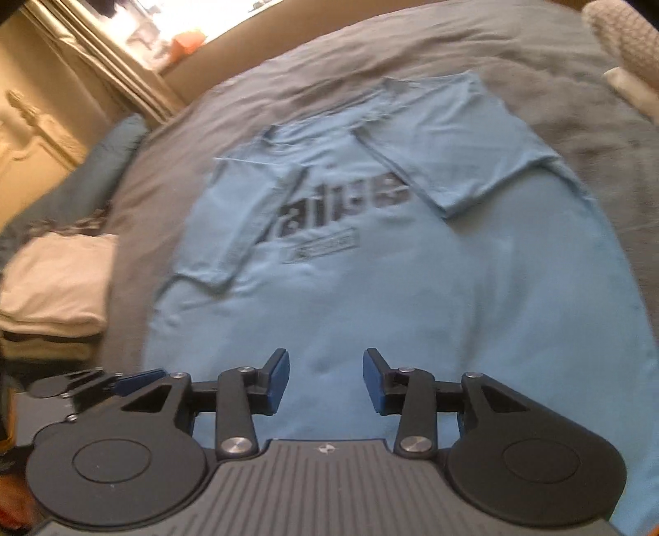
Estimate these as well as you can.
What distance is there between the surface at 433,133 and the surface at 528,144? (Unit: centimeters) Estimated: 10.2 centimeters.
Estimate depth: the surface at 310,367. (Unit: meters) That's 0.230 meters.
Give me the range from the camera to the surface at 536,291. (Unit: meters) Roughly 0.178 meters from the viewpoint.
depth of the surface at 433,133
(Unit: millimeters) It's 283 millimeters away.
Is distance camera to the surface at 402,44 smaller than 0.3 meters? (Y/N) N
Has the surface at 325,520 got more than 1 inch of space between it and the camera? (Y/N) Y
